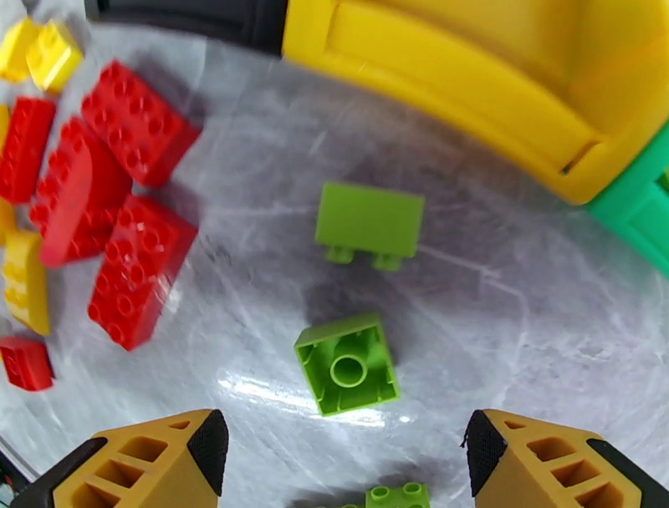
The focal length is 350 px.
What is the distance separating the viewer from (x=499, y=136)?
0.10 meters

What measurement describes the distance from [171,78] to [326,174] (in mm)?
92

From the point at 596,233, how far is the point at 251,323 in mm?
164

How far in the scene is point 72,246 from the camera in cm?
12.0

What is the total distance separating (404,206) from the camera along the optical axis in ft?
0.35

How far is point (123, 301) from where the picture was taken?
0.13m

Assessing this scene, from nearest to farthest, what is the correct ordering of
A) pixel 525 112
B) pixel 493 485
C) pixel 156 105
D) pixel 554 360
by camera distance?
pixel 493 485 < pixel 525 112 < pixel 156 105 < pixel 554 360

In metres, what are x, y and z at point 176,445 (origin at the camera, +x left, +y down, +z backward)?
(0.038, 0.043, -0.064)

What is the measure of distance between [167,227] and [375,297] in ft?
0.29

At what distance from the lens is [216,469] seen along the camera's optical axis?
7.7 cm

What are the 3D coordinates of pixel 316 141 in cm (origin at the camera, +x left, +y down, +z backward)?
(1.1, -4.6, -13.6)

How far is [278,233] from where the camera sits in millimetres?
142

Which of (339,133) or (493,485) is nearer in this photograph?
(493,485)

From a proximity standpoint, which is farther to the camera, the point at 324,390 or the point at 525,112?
the point at 324,390

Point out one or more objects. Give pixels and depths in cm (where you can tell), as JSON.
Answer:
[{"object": "upturned green brick", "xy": [347, 363], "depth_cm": 12.9}, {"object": "green bin", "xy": [644, 213]}, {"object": "marbled table", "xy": [502, 334], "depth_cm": 14.0}, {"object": "yellow bin", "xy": [435, 75], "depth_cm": 9.3}]

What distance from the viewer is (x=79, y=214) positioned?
0.11 metres

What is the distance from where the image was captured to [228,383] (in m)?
0.15

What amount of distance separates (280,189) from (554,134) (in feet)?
0.34
